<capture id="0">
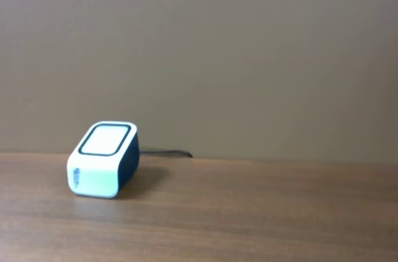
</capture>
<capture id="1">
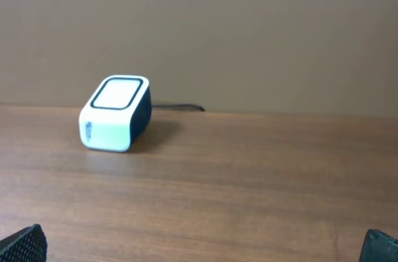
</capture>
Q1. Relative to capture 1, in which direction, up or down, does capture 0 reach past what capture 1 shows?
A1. up

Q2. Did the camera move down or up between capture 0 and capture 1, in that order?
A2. down

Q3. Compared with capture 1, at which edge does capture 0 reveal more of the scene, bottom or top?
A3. top

